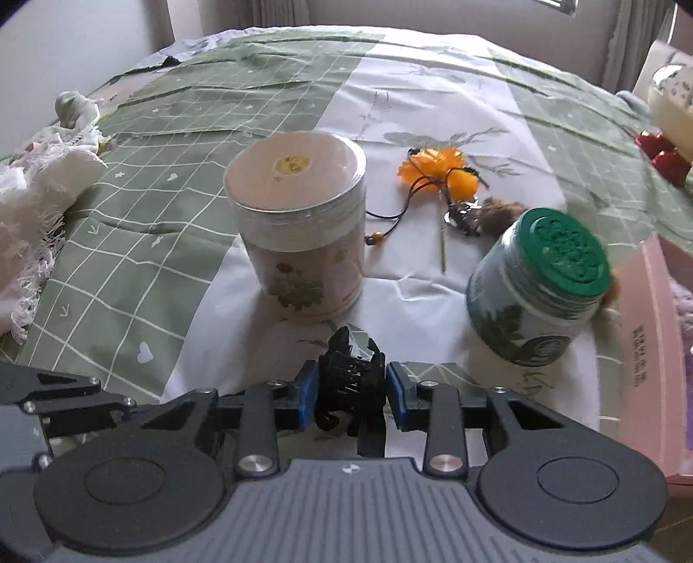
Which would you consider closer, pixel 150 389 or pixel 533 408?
pixel 533 408

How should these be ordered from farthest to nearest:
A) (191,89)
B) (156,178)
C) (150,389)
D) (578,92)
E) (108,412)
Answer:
1. (578,92)
2. (191,89)
3. (156,178)
4. (150,389)
5. (108,412)

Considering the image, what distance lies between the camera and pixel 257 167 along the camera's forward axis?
0.510 ft

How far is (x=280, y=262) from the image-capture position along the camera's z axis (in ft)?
0.54

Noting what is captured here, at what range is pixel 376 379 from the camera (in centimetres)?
12.2

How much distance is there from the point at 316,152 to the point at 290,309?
0.319 ft

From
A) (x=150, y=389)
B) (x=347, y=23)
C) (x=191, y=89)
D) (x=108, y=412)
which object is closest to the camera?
(x=108, y=412)

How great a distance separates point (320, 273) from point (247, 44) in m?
0.85

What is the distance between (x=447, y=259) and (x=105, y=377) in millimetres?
275

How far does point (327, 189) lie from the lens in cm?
14.3

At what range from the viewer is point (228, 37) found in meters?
0.84

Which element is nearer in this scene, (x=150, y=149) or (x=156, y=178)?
(x=156, y=178)

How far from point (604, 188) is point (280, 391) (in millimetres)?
448

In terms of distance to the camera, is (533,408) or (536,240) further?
(536,240)

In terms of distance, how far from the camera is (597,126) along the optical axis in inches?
17.01

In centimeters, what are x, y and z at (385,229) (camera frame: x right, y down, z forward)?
(2.8, -5.0, 26.0)

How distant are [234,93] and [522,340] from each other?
54.8cm

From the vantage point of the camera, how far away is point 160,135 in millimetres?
377

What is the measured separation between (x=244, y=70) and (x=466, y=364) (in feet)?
2.21

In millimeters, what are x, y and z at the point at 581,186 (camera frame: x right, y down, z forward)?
(281, -128, 305)

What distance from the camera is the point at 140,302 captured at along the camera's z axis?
21.9 cm

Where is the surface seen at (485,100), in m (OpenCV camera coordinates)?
(0.221, -0.314, 0.433)

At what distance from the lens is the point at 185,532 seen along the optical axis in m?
0.04
